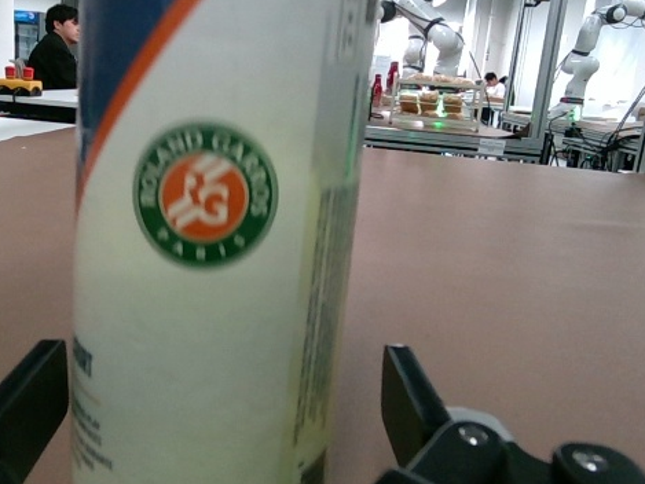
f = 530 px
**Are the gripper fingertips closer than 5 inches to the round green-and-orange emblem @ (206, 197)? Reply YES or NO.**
YES

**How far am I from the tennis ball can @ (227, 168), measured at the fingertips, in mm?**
The fingertips are 87 millimeters from the tennis ball can @ (227, 168).

